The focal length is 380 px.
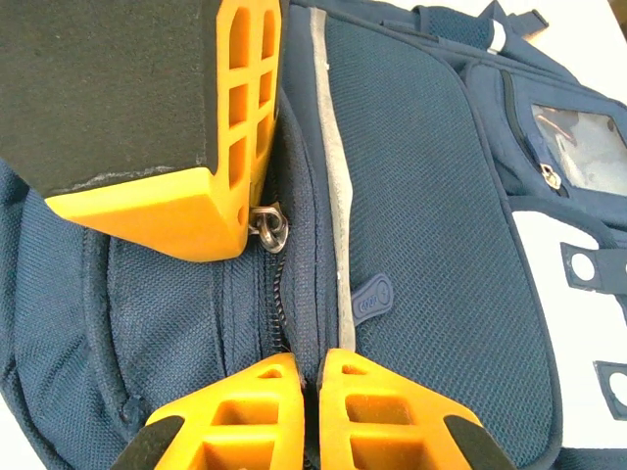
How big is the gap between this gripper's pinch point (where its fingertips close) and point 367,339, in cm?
2.9

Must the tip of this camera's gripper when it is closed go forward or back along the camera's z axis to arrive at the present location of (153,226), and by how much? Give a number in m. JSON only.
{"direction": "back", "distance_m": 0.026}

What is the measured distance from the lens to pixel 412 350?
0.405 feet

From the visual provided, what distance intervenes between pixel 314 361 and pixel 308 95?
0.303ft

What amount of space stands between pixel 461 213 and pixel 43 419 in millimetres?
155

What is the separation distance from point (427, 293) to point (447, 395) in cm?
3.3

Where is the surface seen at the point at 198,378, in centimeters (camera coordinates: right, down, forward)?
(-2.9, 3.6, 9.5)

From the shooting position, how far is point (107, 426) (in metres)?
0.095

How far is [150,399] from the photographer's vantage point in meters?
0.095

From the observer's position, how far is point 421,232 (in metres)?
0.145

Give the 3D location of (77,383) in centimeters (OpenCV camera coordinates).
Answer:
(-6.1, 3.9, 9.8)

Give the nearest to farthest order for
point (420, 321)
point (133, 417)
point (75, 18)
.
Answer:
1. point (75, 18)
2. point (133, 417)
3. point (420, 321)

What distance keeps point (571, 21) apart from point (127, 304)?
56.1 cm

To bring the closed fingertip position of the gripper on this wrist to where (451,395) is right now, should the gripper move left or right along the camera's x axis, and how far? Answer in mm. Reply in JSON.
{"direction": "right", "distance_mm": 43}

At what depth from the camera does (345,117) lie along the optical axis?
0.152 m

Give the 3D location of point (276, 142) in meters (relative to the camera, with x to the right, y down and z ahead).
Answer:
(-0.011, -0.026, 0.110)

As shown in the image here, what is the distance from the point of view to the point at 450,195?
160mm

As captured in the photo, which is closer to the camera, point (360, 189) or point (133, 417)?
point (133, 417)

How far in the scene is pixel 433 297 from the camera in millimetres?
135

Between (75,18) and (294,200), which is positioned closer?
(75,18)

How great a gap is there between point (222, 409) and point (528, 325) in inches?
4.91

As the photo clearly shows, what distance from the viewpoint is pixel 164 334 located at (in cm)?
9.8

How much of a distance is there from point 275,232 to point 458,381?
0.079 metres

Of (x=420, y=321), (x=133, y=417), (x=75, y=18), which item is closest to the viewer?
(x=75, y=18)

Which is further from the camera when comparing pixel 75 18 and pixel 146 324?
pixel 146 324

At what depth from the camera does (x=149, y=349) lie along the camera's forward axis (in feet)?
0.320

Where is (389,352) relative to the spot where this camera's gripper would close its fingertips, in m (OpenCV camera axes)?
(0.022, 0.002, 0.026)
